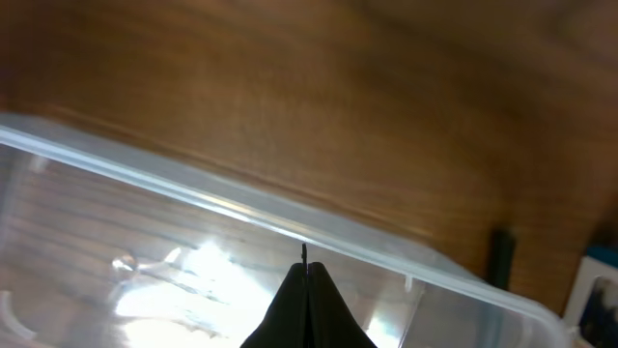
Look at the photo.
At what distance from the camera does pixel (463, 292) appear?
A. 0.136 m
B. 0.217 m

B

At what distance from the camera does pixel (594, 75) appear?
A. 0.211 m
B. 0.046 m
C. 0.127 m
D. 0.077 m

A

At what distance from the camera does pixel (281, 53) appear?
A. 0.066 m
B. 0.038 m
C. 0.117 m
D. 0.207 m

D

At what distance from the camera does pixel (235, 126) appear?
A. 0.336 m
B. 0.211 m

B

